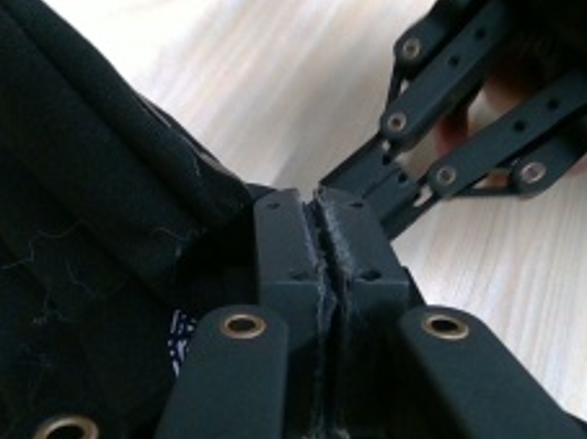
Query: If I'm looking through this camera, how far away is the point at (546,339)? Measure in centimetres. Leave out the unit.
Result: 22.4
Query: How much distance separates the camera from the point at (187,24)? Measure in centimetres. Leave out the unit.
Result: 22.2
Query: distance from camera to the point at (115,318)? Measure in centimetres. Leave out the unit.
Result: 11.6
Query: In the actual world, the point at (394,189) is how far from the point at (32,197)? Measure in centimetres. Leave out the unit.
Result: 9.4
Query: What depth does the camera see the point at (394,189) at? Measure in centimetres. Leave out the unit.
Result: 15.8
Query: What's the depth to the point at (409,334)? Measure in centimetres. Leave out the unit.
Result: 7.1
